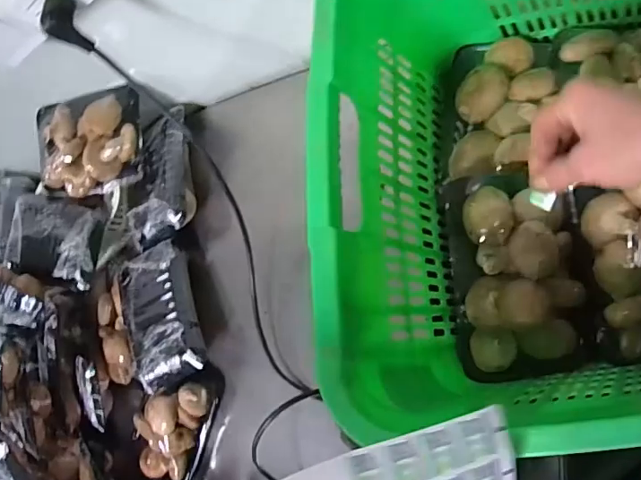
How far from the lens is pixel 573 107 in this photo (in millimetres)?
294

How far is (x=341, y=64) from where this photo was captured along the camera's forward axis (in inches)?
16.69

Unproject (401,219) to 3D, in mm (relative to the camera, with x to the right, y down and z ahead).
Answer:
(71, -17, 477)

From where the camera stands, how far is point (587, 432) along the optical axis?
278 millimetres

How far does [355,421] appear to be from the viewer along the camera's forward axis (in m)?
0.354

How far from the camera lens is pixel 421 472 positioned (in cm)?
26.0

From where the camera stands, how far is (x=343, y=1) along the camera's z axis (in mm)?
420

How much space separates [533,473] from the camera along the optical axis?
75.9cm

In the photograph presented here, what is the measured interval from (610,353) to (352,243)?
28.1 centimetres

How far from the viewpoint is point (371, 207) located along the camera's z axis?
43.3cm

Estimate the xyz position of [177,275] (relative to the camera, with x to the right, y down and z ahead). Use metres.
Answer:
(-0.198, 0.044, 0.732)

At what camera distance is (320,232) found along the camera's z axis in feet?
1.268

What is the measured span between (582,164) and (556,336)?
228 mm

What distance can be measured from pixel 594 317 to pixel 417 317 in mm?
172

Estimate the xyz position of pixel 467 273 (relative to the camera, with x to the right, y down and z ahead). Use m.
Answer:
(0.133, 0.030, 0.488)
